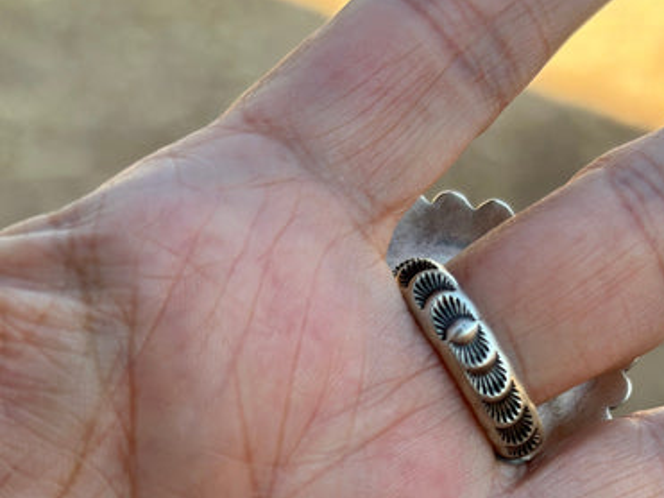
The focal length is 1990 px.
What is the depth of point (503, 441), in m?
0.199
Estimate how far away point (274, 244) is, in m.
0.192
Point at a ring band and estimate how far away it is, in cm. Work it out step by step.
Pixel: (471, 359)
Edges: (410, 258), (532, 457)
Size in the image = √((532 - 410)² + (457 - 258)²) = 233 px
Real size ≈ 2.3 cm
Depth = focal length · real size / size in the image = 1990 · 2.3 / 233 = 19.6 cm
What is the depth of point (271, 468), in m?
0.192
